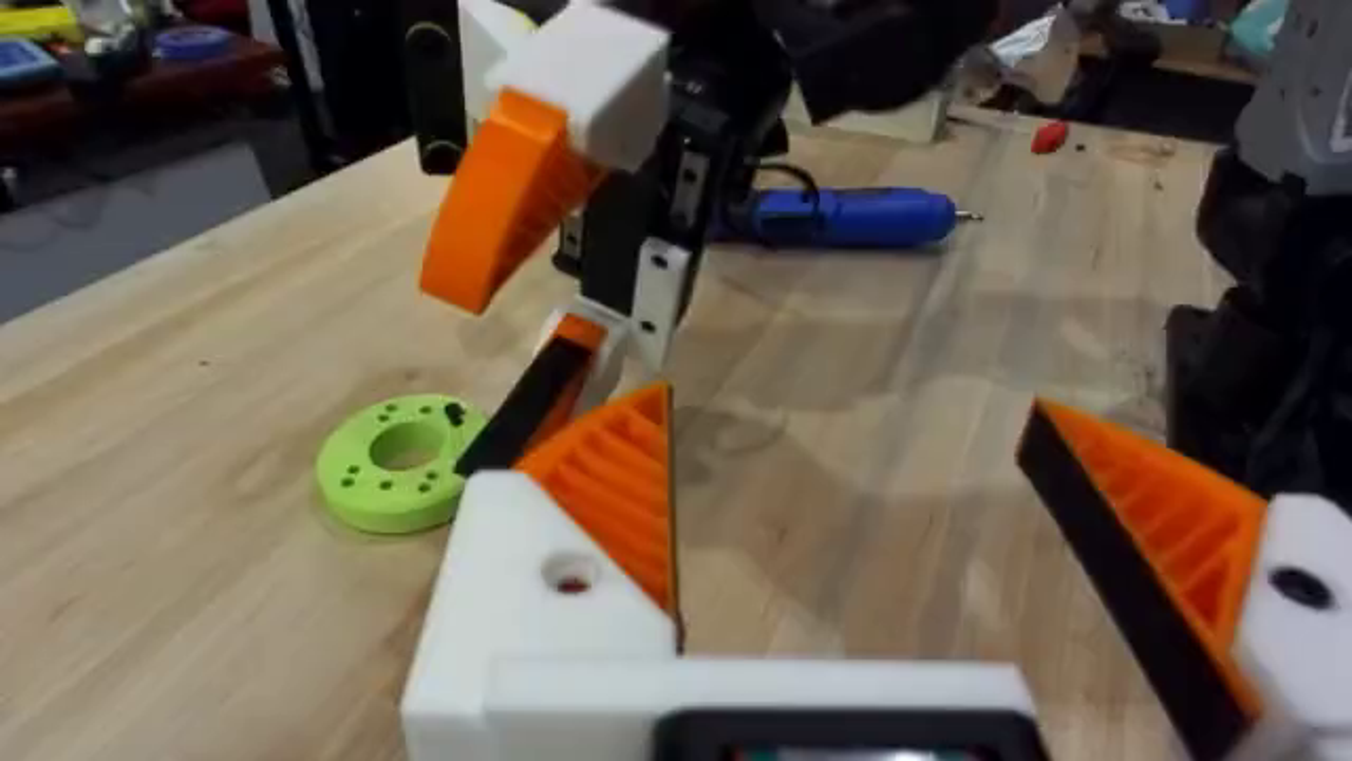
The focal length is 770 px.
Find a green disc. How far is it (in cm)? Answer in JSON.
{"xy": [391, 485], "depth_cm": 38.1}
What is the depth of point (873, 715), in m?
0.106
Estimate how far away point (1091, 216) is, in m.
0.670
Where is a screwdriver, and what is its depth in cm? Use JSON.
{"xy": [837, 218], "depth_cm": 59.5}
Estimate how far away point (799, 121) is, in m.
0.846
